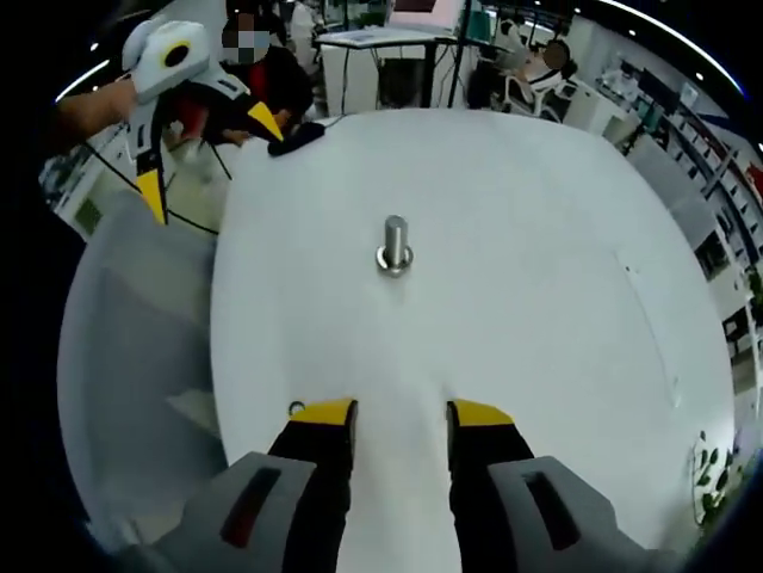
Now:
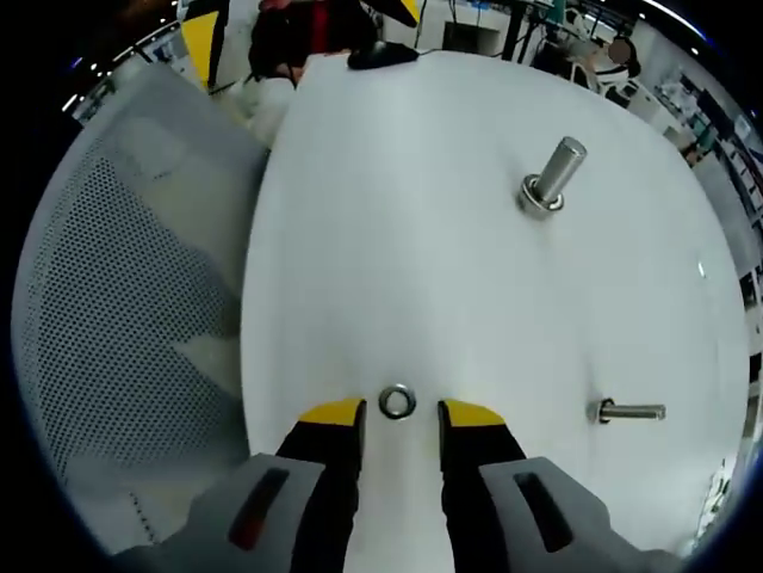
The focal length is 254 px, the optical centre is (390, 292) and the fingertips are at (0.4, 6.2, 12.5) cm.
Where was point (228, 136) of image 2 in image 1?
[185, 236]
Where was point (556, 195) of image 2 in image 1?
[402, 255]
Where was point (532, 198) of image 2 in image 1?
[383, 263]
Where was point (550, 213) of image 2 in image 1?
[403, 269]
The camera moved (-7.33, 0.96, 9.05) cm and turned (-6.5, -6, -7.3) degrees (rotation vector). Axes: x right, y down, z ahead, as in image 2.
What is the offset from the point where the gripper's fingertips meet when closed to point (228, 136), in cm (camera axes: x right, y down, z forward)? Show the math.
Match in image 1: (185, 236)
Lens distortion: too large to triangulate
Estimated depth: about 15.6 cm
Right of the camera: about -14.1 cm
Down from the camera: about -13.5 cm
Offset = (right, down, depth) - fingertips = (-14.1, -13.5, 15.6) - (0.4, 6.2, 12.5) = (-14.5, -19.7, 3.1) cm
Would closing now pinch that exact spot? no
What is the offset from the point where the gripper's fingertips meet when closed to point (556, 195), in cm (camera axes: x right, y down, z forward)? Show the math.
Match in image 1: (402, 255)
Lens distortion: too large to triangulate
Estimated depth: about 13.8 cm
Right of the camera: about 11.4 cm
Down from the camera: about -6.7 cm
Offset = (right, down, depth) - fingertips = (11.4, -6.7, 13.8) - (0.4, 6.2, 12.5) = (11.0, -12.9, 1.3) cm
Would closing now pinch that exact spot? no
